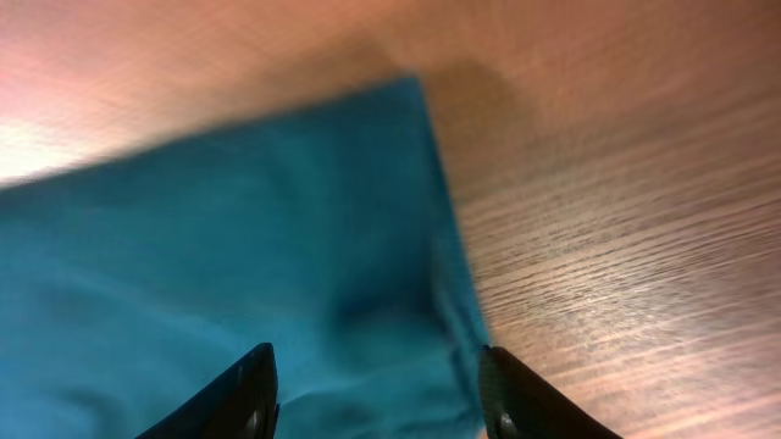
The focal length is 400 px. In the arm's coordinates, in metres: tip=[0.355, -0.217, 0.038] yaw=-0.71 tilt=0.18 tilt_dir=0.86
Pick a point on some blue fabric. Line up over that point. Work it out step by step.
Blue fabric: pixel (259, 233)
Spot straight below the gripper: (387, 280)
Error right in the picture ≈ -0.045 m
Error up in the picture ≈ 0.017 m
Picture right, in the arm's axes = (cos(yaw), sin(yaw)) = (cos(-0.71), sin(-0.71)) = (0.758, -0.652)
Picture up, in the arm's axes = (-sin(yaw), cos(yaw)) = (0.652, 0.758)
Move = error right · picture right + error up · picture up = -0.045 · (0.758, -0.652) + 0.017 · (0.652, 0.758) = (-0.023, 0.042) m
New position = tip + move = (0.355, -0.217) + (-0.023, 0.042) = (0.332, -0.175) m
Length of the move = √((-0.023)² + 0.042²) = 0.048 m
Lined up before the move (within 0.02 m)? 0.048 ≥ 0.02, so no
